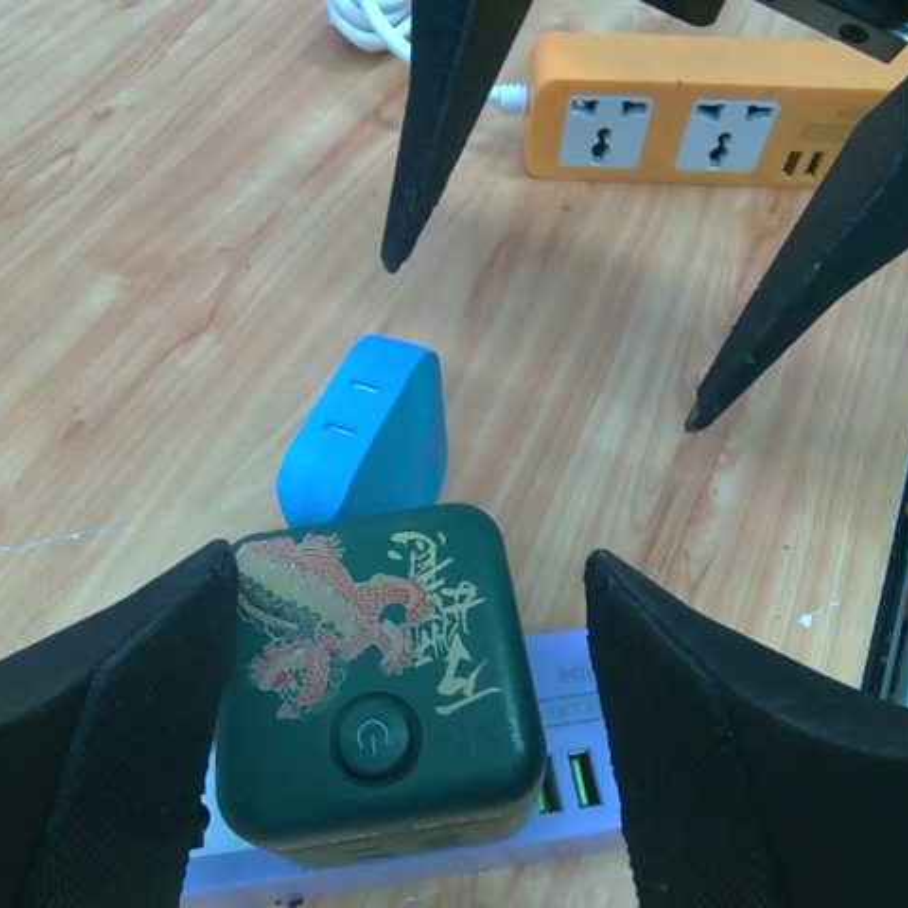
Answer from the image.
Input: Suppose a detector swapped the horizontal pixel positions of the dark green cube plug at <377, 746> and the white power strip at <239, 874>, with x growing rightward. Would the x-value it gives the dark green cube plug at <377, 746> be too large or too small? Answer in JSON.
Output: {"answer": "too small"}
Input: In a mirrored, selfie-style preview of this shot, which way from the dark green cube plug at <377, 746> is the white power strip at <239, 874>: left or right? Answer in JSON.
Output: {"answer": "right"}
